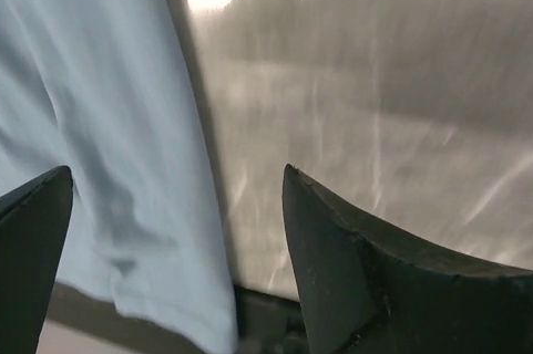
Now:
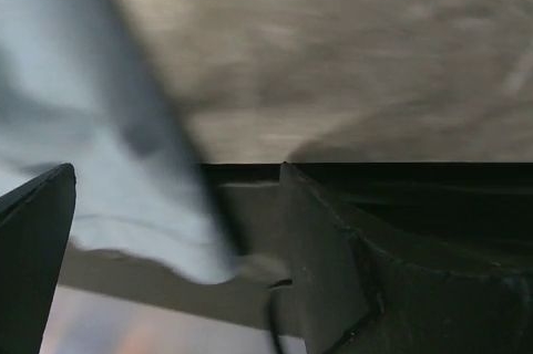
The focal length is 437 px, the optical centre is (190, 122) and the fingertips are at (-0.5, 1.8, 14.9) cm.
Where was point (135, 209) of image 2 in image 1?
[179, 299]
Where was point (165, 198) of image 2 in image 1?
[205, 297]
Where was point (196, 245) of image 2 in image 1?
[216, 332]
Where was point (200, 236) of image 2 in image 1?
[221, 327]
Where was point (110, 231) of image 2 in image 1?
[150, 306]
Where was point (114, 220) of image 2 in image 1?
[157, 301]
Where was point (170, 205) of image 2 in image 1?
[206, 301]
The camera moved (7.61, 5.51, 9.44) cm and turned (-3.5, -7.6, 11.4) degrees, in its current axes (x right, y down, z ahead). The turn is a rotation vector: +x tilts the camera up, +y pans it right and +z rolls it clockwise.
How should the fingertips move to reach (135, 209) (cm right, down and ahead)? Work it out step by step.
In image 1: (179, 299)
Lens distortion: small
With the camera's turn undone = (179, 299) rotated by (3.5, 7.6, -11.4) degrees = (269, 263)
Shift in x = 269 - 135 = 134 px
Pixels from centre = 269 - 190 = 79 px
Depth = (focal length * move right - pixels from centre * move ahead) / shift = (437 * 7.61 - 79 * 9.44) / 134 = (3325.57 - 745.76) / 134 = 2579.81 / 134 = 19.3 cm
Right of the camera = (x - centre x) * depth / focal length = (135 - 190) * 19.3 / 437 = -2.4 cm
Down from the camera = (y - centre y) * depth / focal length = (209 - 122) * 19.3 / 437 = 3.8 cm
From the fingertips = (right, down, depth) - fingertips = (-2.4, 3.8, 19.3) - (-0.5, 1.8, 14.9) = (-1.9, 2.0, 4.4) cm
Between the fingers? no
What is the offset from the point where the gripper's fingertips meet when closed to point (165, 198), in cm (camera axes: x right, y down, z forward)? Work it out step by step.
In image 1: (205, 297)
Lens distortion: small
With the camera's turn undone = (205, 297) rotated by (3.5, 7.6, -11.4) degrees = (294, 258)
Shift in x = 294 - 165 = 129 px
Pixels from centre = 294 - 190 = 104 px
Depth = (focal length * move right - pixels from centre * move ahead) / shift = (437 * 7.61 - 104 * 9.44) / 129 = (3325.57 - 981.76) / 129 = 2343.81 / 129 = 18.2 cm
Right of the camera = (x - centre x) * depth / focal length = (165 - 190) * 18.2 / 437 = -1.0 cm
Down from the camera = (y - centre y) * depth / focal length = (198 - 122) * 18.2 / 437 = 3.2 cm
From the fingertips = (right, down, depth) - fingertips = (-1.0, 3.2, 18.2) - (-0.5, 1.8, 14.9) = (-0.5, 1.4, 3.3) cm
Between the fingers? no
